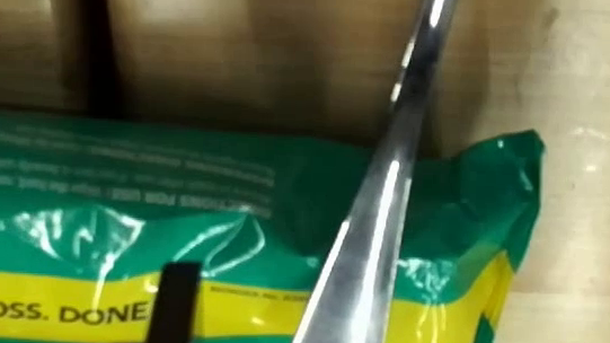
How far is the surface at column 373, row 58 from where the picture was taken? Estimated at 7.8 inches.
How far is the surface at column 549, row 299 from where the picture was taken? Estimated at 9.6 inches.
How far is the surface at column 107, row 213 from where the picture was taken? Estimated at 6.8 inches.
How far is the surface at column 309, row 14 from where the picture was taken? Estimated at 7.5 inches.
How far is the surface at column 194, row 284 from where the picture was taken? Estimated at 5.7 inches.
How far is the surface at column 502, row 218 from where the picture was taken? Estimated at 7.1 inches.
